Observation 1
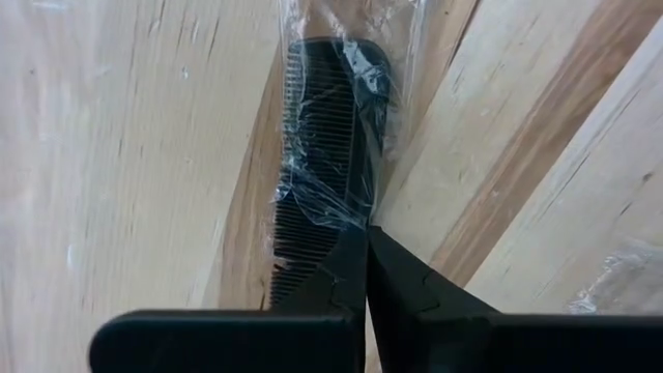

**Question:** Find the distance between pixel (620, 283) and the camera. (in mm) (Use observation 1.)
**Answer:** 85 millimeters

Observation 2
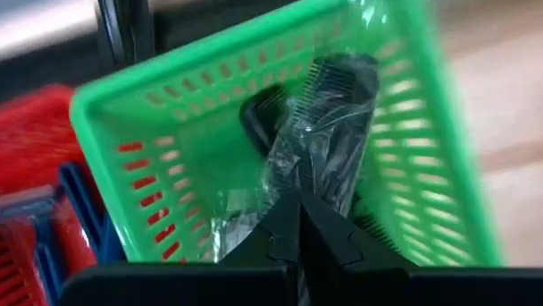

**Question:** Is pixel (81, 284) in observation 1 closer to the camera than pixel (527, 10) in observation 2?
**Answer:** yes

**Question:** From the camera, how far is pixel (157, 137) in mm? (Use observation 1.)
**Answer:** 64 millimeters

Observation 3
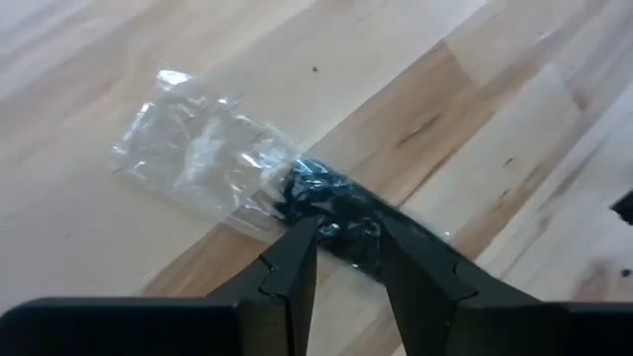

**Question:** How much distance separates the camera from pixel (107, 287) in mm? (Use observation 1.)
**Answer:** 86 millimeters

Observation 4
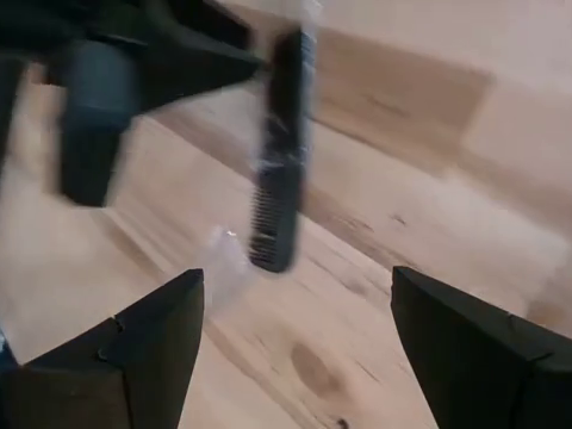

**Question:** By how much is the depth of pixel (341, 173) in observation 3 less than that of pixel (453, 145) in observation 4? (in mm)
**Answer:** 33 millimeters

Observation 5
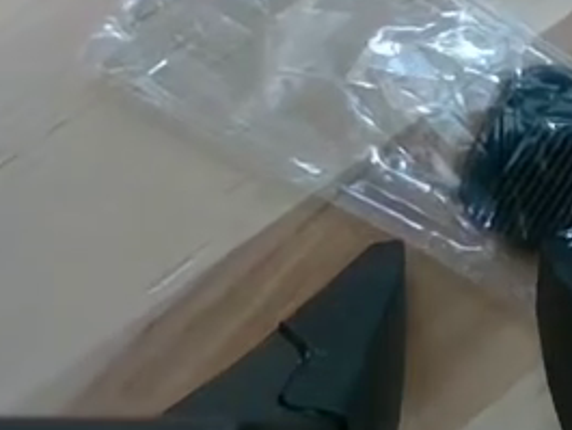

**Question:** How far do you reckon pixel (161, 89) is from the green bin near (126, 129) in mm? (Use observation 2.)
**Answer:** 22 millimeters

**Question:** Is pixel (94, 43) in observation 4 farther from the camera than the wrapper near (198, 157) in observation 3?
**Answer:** yes

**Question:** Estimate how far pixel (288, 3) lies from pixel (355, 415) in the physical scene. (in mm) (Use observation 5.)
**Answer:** 56 millimeters

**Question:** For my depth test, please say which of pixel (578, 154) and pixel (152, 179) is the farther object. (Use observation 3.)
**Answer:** pixel (578, 154)

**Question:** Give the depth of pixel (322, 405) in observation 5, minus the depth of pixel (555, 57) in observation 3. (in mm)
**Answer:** -103 millimeters

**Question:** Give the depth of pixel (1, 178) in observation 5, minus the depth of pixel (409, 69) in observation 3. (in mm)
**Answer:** -40 millimeters

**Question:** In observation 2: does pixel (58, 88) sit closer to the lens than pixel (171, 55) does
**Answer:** no

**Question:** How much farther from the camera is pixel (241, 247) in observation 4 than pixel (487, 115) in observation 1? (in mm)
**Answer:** 163 millimeters

